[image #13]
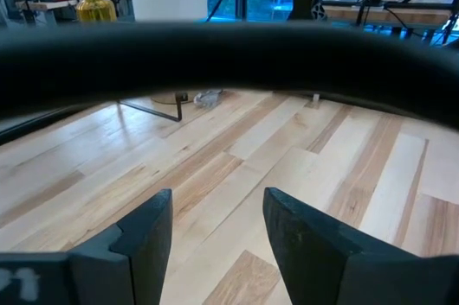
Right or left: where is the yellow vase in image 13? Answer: left
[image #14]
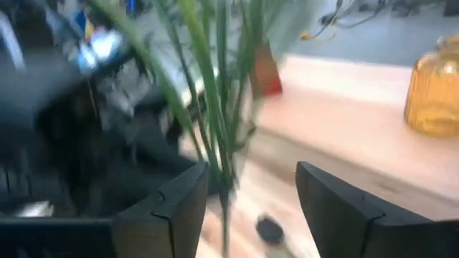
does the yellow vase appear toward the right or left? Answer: right
